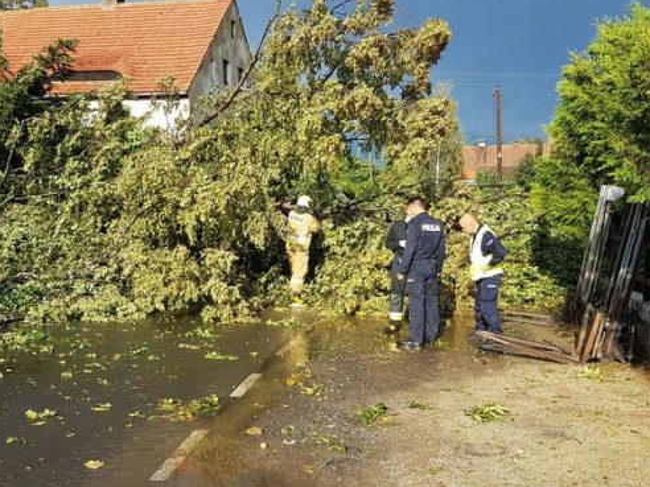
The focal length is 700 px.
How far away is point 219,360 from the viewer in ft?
24.8

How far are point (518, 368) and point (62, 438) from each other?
4.54 meters

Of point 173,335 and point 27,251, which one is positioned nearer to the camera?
point 173,335

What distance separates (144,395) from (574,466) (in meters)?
3.58

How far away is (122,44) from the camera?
81.5 ft

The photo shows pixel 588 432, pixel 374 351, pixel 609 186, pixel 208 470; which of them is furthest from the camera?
pixel 609 186

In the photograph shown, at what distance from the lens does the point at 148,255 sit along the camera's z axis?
394 inches

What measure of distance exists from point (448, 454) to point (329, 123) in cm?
821

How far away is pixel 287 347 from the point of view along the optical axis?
8.20m

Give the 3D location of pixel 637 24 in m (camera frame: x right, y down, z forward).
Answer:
(3.71, -2.62, 8.65)

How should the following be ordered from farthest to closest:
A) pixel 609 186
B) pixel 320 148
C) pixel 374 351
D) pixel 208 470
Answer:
pixel 320 148 > pixel 609 186 > pixel 374 351 > pixel 208 470

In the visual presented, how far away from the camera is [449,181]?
14000 millimetres

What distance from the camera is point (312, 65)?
525 inches

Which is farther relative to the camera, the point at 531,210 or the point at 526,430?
the point at 531,210

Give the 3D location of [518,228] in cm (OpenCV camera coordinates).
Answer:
(385, -29, 1428)

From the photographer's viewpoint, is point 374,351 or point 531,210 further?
point 531,210

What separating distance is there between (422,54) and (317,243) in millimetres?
4227

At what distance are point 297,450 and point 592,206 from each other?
839 cm

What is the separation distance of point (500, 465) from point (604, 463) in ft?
2.20

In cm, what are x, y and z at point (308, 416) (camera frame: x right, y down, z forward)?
(-13, 138, 559)

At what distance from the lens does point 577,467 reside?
14.9ft

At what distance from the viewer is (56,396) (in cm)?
604

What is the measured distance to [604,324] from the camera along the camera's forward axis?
24.6 feet
